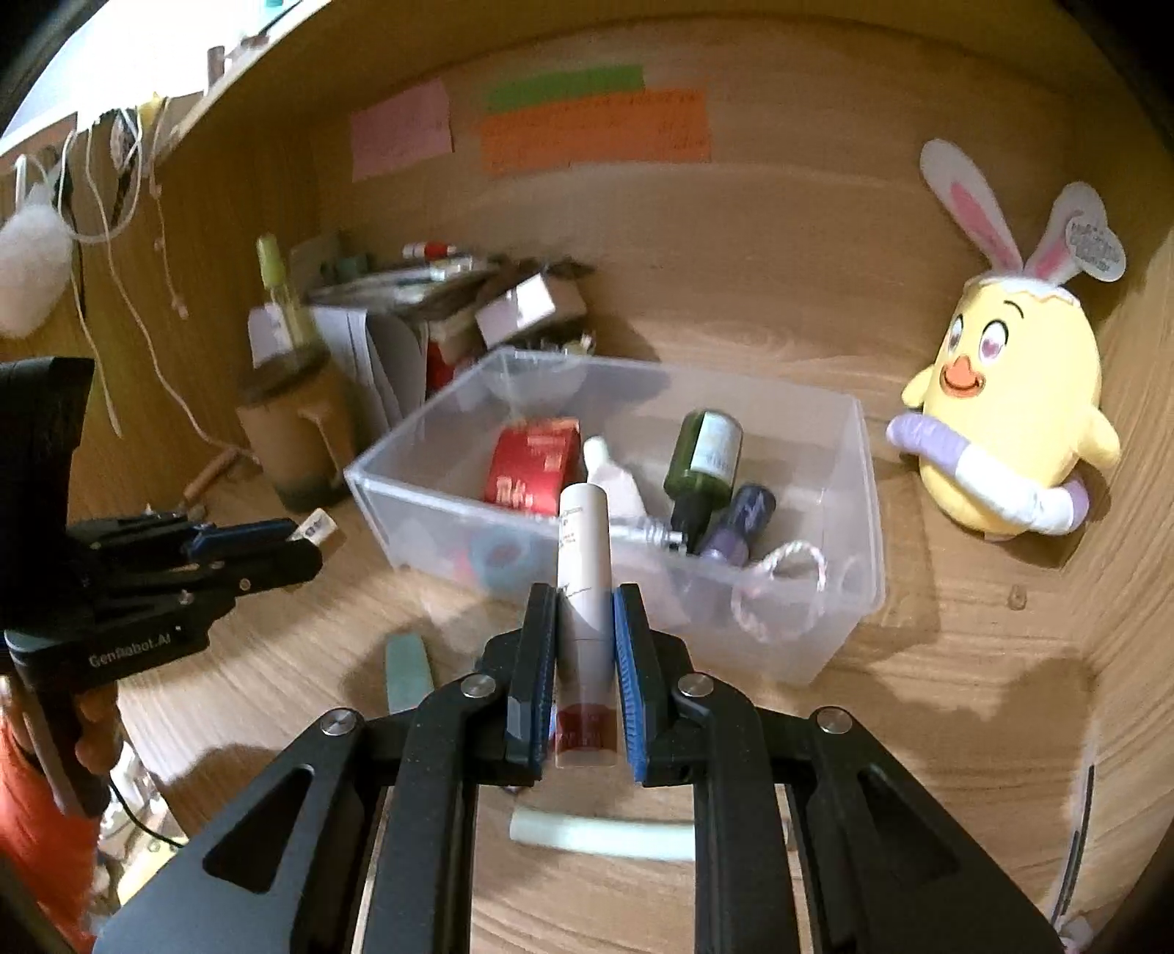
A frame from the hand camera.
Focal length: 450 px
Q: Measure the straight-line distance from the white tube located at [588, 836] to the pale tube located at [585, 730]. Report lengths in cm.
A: 8.5 cm
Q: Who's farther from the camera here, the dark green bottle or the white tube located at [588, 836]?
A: The dark green bottle
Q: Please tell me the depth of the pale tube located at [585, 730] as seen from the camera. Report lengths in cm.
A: 9.5 cm
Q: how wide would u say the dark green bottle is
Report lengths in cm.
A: 3.8 cm
